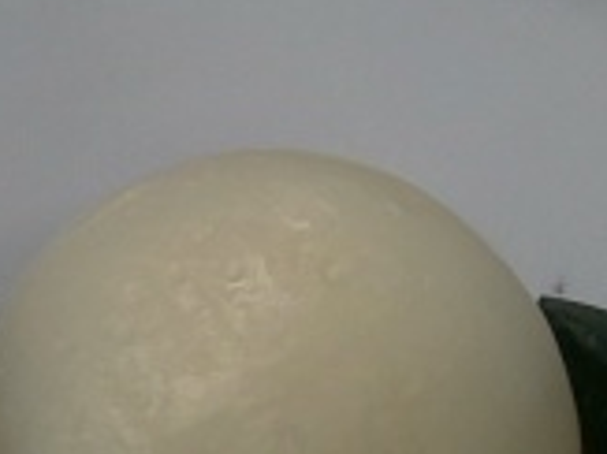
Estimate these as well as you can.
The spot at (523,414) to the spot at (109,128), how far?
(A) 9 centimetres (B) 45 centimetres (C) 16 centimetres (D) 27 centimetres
A

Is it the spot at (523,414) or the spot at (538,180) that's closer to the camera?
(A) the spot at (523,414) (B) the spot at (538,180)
A

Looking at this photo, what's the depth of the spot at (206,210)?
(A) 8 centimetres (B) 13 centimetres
A

